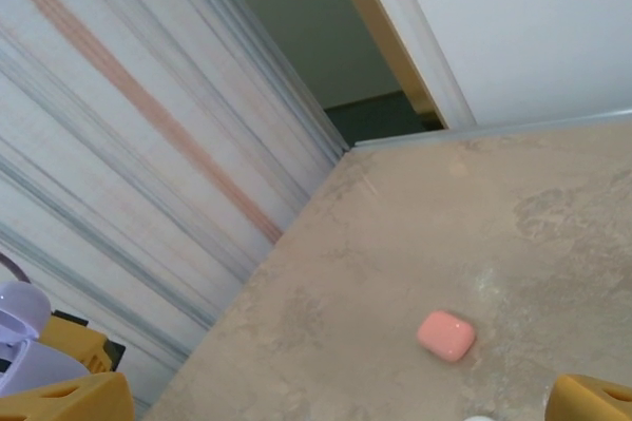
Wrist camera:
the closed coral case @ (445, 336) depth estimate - 428 mm
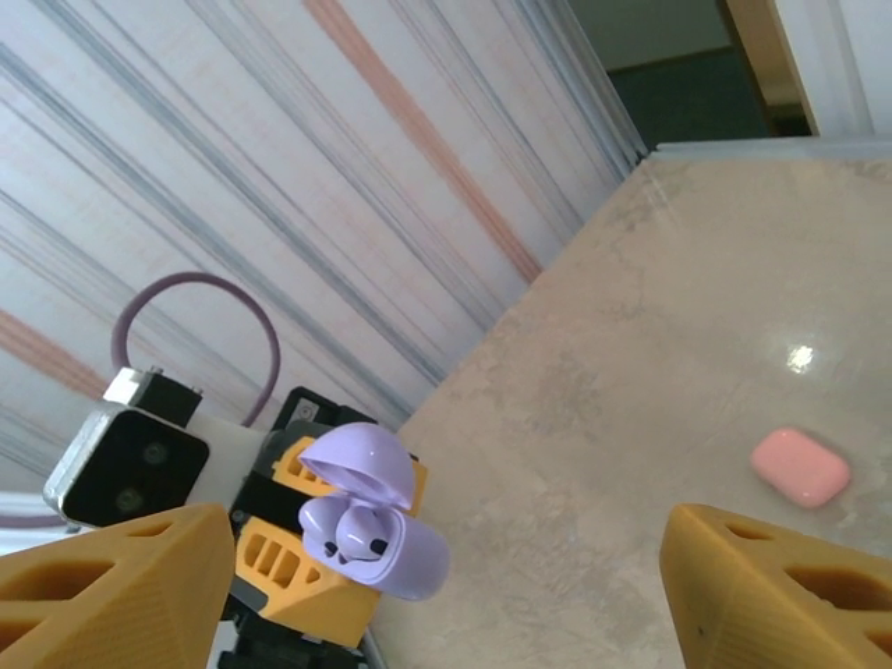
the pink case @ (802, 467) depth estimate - 389 mm
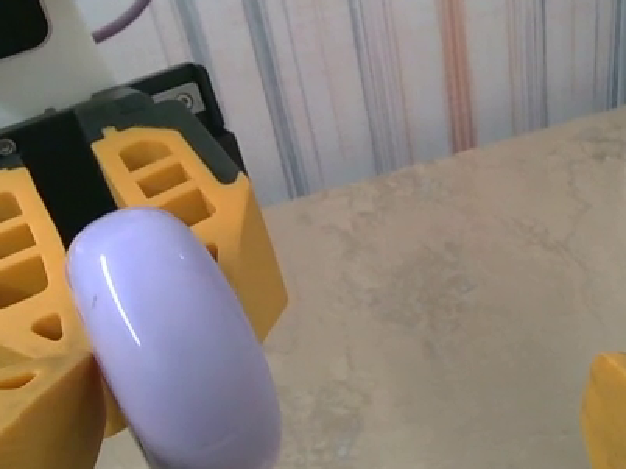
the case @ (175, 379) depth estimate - 81 mm
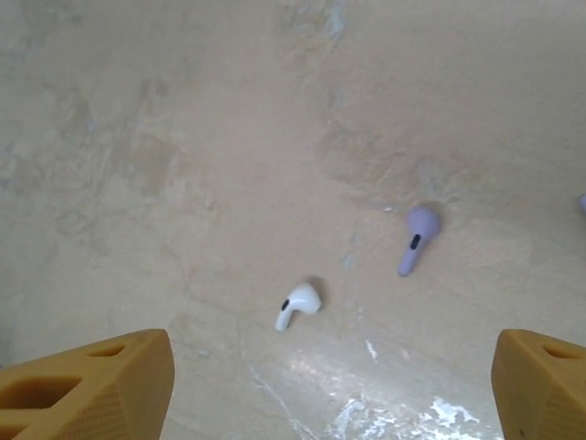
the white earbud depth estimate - 229 mm
